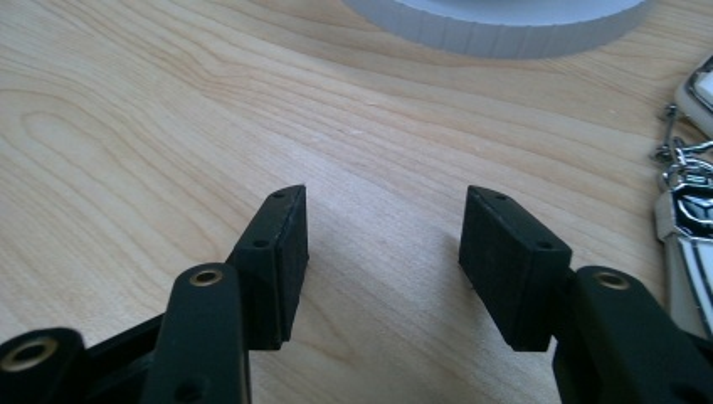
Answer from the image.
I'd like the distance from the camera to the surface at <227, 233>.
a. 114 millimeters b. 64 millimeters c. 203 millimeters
a.
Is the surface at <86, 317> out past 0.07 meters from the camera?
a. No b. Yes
b.
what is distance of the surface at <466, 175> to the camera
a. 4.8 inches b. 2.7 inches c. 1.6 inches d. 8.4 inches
a.
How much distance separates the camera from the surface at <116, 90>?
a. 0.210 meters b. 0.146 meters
b.
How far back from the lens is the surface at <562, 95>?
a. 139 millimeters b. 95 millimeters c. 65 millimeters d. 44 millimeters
a.
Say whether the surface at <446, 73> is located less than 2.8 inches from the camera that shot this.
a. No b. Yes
a.
